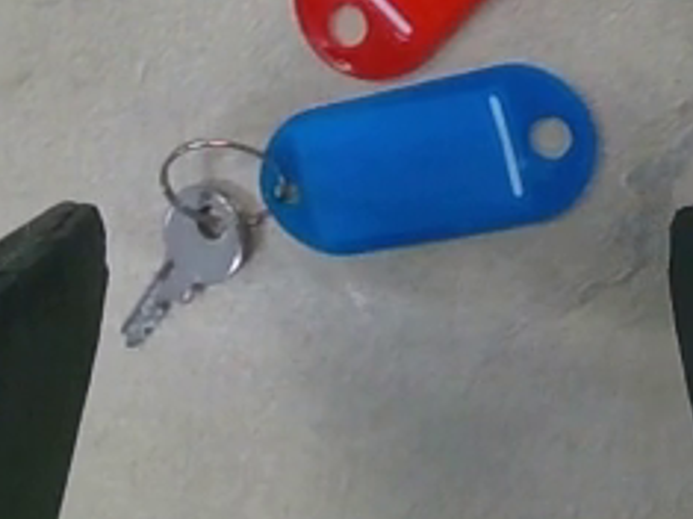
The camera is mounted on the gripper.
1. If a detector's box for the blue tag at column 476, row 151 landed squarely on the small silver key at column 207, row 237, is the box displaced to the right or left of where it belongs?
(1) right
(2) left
(2)
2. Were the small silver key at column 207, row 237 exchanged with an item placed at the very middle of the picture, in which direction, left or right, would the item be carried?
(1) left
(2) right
(1)
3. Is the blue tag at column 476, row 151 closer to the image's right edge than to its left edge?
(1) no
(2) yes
(2)
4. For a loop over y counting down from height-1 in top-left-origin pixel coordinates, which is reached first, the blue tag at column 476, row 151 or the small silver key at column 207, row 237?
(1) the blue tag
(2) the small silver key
(2)
